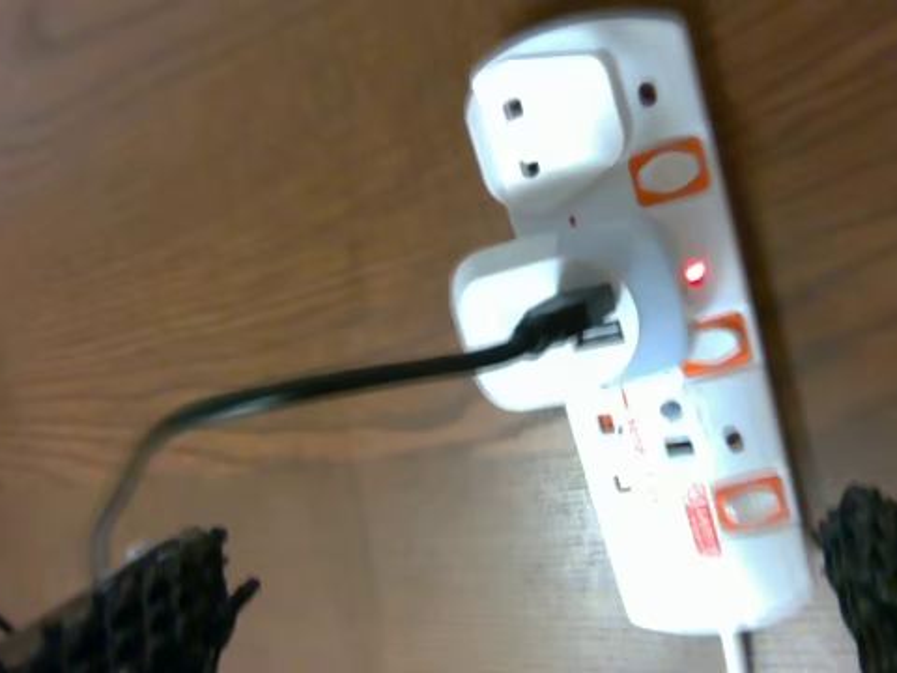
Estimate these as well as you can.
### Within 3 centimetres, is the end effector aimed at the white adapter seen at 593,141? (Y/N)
N

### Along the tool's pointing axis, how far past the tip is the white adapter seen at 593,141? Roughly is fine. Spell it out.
twelve centimetres

